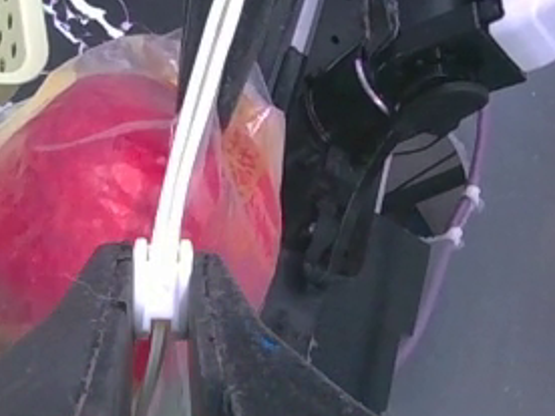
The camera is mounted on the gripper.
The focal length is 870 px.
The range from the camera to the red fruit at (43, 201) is 18.1 centimeters.
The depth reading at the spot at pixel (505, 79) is 44.7 centimeters.
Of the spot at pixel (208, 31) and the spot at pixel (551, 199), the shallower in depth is the spot at pixel (208, 31).
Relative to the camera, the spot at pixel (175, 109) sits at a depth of 18.0 centimeters.
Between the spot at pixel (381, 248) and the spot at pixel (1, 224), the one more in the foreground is the spot at pixel (1, 224).
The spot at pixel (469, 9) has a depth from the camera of 41.6 centimeters.
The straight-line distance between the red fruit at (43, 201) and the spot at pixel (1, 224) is 1.4 centimeters.
